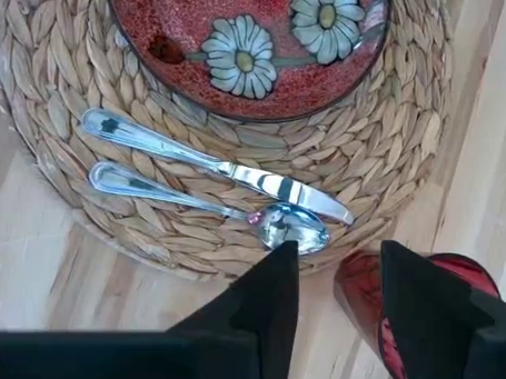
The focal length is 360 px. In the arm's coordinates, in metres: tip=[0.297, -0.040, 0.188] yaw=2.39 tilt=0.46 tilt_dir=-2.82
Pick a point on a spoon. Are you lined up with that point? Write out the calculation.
Spoon: pixel (214, 206)
Going straight down, the gripper lands at: (270, 234)
Error right in the image ≈ -0.042 m
Error up in the image ≈ 0.021 m
Image right, in the arm's axes = (cos(yaw), sin(yaw)) = (cos(2.39), sin(2.39)) = (-0.731, 0.683)
Image up, in the arm's axes = (-sin(yaw), cos(yaw)) = (-0.683, -0.731)
Move = error right × image right + error up × image up = -0.042 × (-0.731, 0.683) + 0.021 × (-0.683, -0.731) = (0.016, -0.044) m
Target = tip + move = (0.297, -0.040) + (0.016, -0.044) = (0.313, -0.084) m
Length of the move = √(0.016² + (-0.044)²) = 0.047 m
Lined up (within 0.02 m)? 0.047 ≥ 0.02, so no
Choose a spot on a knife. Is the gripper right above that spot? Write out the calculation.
Knife: pixel (219, 167)
Going straight down, the gripper lands at: (270, 234)
Error right in the image ≈ -0.038 m
Error up in the image ≈ 0.051 m
Image right, in the arm's axes = (cos(yaw), sin(yaw)) = (cos(2.39), sin(2.39)) = (-0.731, 0.683)
Image up, in the arm's axes = (-sin(yaw), cos(yaw)) = (-0.683, -0.731)
Move = error right × image right + error up × image up = -0.038 × (-0.731, 0.683) + 0.051 × (-0.683, -0.731) = (-0.007, -0.063) m
Target = tip + move = (0.297, -0.040) + (-0.007, -0.063) = (0.290, -0.103) m
Length of the move = √((-0.007)² + (-0.063)²) = 0.063 m
Lined up (within 0.02 m)? 0.063 ≥ 0.02, so no
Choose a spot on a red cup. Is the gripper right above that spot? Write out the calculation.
Red cup: pixel (361, 291)
Going straight down, the gripper lands at: (270, 234)
Error right in the image ≈ 0.059 m
Error up in the image ≈ -0.038 m
Image right, in the arm's axes = (cos(yaw), sin(yaw)) = (cos(2.39), sin(2.39)) = (-0.731, 0.683)
Image up, in the arm's axes = (-sin(yaw), cos(yaw)) = (-0.683, -0.731)
Move = error right × image right + error up × image up = 0.059 × (-0.731, 0.683) + (-0.038) × (-0.683, -0.731) = (-0.017, 0.068) m
Target = tip + move = (0.297, -0.040) + (-0.017, 0.068) = (0.280, 0.028) m
Length of the move = √((-0.017)² + 0.068²) = 0.070 m
Lined up (within 0.02 m)? 0.070 ≥ 0.02, so no
